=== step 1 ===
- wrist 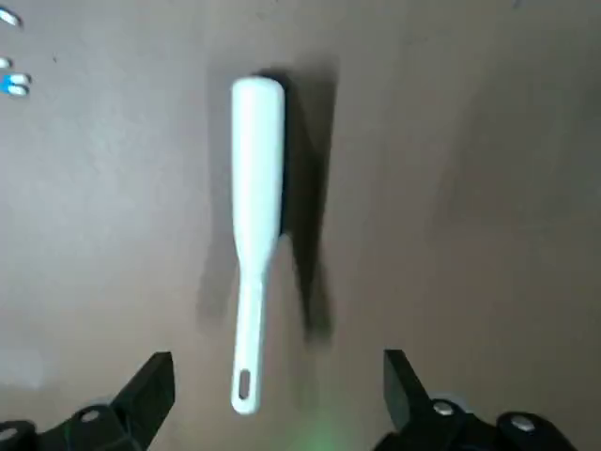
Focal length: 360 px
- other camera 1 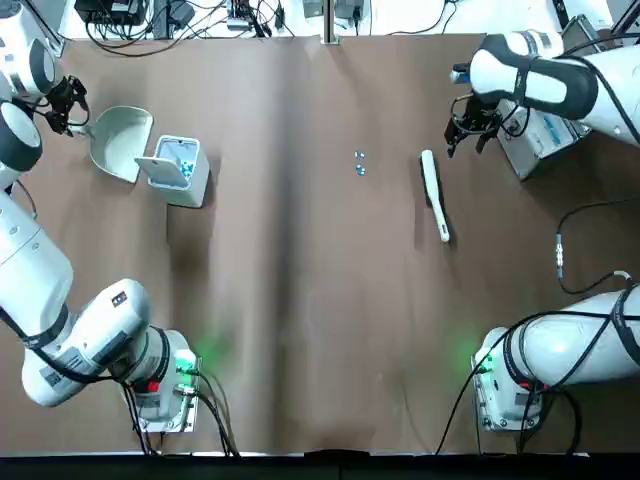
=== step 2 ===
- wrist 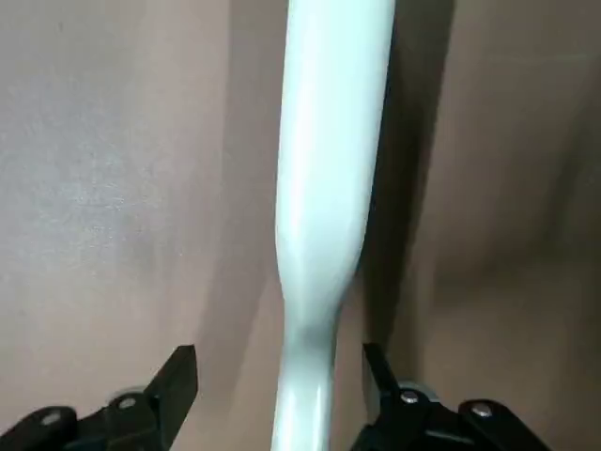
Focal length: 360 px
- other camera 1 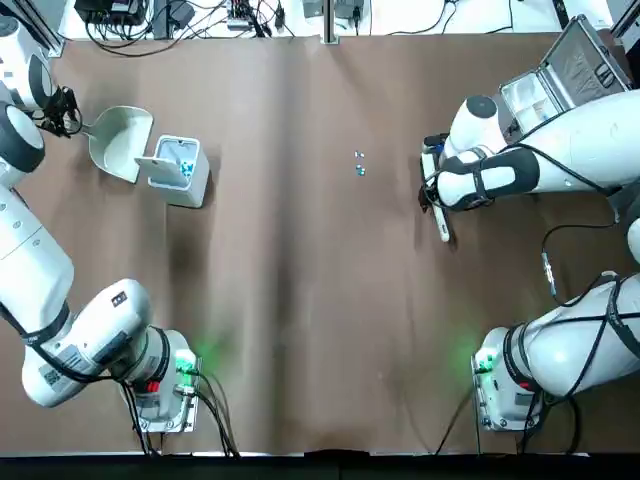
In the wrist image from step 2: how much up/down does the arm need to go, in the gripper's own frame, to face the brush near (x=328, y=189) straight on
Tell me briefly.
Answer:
It's 2.8 inches up.
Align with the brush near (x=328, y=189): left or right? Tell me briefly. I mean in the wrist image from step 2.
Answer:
Looks like right.
